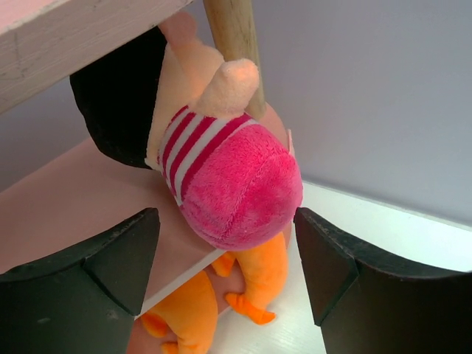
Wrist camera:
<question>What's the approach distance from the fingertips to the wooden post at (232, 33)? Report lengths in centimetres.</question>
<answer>The wooden post at (232, 33) is 9.7 cm ahead.</answer>
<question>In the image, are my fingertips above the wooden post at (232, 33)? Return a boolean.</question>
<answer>False.</answer>
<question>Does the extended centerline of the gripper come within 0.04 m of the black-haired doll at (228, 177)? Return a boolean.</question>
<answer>True</answer>
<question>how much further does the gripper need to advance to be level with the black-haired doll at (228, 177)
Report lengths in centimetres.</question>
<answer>I'd say 0.7 cm.</answer>
